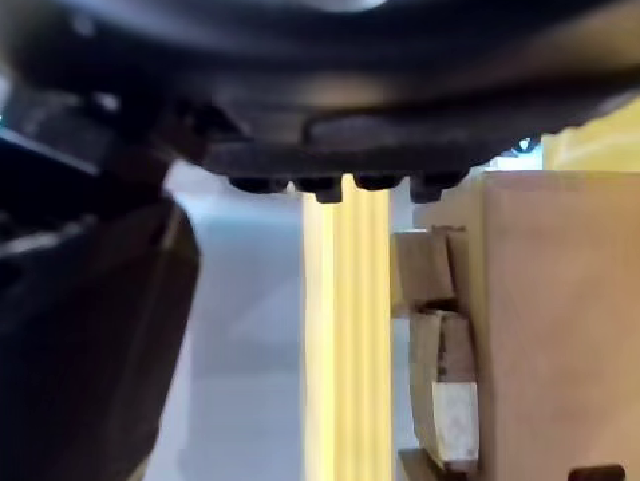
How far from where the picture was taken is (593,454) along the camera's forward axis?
1.666ft

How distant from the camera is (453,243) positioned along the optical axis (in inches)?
22.10

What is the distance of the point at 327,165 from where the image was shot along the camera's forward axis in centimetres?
7.5

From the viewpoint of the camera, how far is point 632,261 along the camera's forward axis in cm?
52.7

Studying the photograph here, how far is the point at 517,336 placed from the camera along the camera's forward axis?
505mm

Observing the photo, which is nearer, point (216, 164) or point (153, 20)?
point (153, 20)

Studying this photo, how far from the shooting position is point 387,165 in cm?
7.6

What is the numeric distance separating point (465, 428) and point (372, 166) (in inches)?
21.48

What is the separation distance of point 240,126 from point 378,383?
0.885ft

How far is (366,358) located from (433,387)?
277 mm

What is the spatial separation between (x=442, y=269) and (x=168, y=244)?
1.789 feet

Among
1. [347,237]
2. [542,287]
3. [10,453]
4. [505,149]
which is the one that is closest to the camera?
[10,453]

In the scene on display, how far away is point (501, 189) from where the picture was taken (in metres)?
0.511

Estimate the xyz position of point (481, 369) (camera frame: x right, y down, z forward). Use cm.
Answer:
(20.7, 16.7, 51.7)

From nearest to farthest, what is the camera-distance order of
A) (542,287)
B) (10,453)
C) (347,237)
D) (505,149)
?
(10,453) < (505,149) < (347,237) < (542,287)

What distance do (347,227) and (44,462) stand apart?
0.257m

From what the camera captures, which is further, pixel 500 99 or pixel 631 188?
pixel 631 188

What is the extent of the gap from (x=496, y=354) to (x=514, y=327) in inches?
1.60

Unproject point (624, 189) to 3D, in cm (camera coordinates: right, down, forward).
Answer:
(38.5, -6.3, 53.0)

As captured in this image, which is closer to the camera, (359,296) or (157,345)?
(157,345)

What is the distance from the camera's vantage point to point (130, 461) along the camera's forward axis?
59mm

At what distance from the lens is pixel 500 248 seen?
508 millimetres

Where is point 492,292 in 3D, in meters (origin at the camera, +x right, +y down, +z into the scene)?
(0.212, 0.067, 0.504)
